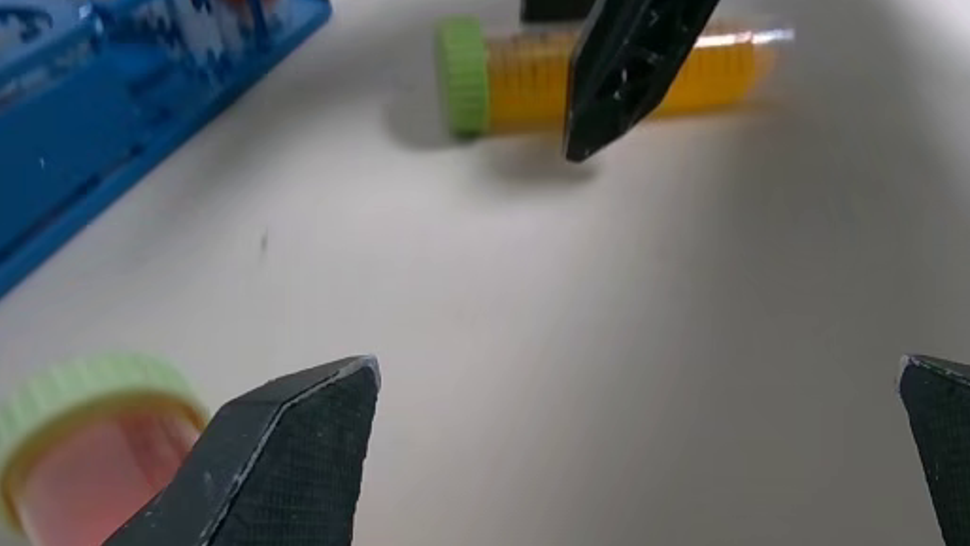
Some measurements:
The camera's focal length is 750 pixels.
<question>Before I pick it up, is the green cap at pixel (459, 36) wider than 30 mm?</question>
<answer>No.</answer>
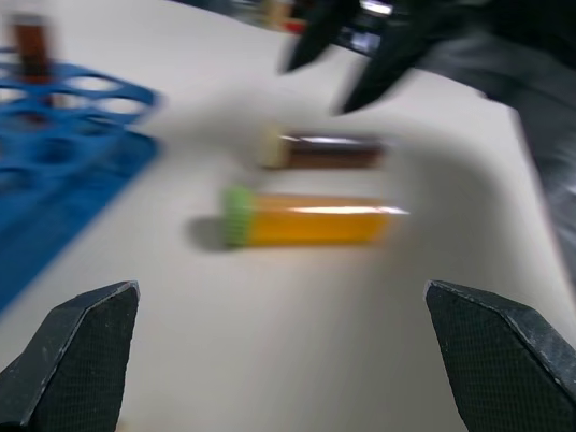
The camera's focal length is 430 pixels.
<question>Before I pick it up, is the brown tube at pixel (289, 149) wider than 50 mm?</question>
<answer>No.</answer>
